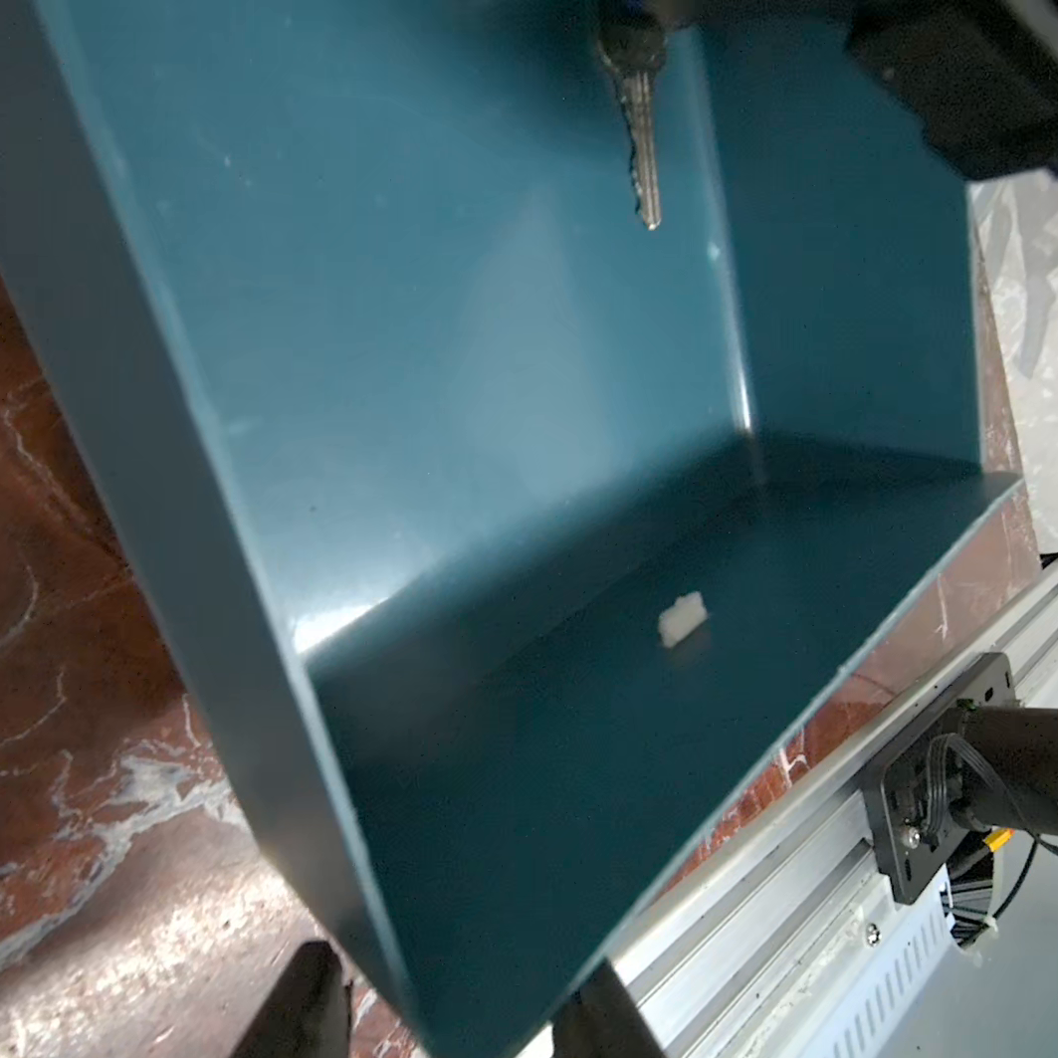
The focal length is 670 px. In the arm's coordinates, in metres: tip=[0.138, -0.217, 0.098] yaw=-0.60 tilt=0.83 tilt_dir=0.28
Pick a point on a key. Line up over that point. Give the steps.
Key: pixel (627, 68)
Spot straight below the gripper: (448, 972)
Offset right in the picture ~ 0.061 m
Offset up in the picture ~ 0.179 m
Picture right, in the arm's axes = (cos(yaw), sin(yaw)) = (cos(-0.60), sin(-0.60)) = (0.825, -0.565)
Picture up, in the arm's axes = (-sin(yaw), cos(yaw)) = (0.565, 0.825)
Move = offset right * picture right + offset up * picture up = 0.061 * (0.825, -0.565) + 0.179 * (0.565, 0.825) = (0.151, 0.113) m
Goal = tip + move = (0.138, -0.217) + (0.151, 0.113) = (0.289, -0.104) m
Distance to move = sqrt(0.151**2 + 0.113**2) = 0.189 m
Lined up before moving (within 0.02 m)? 0.189 >= 0.02, so no
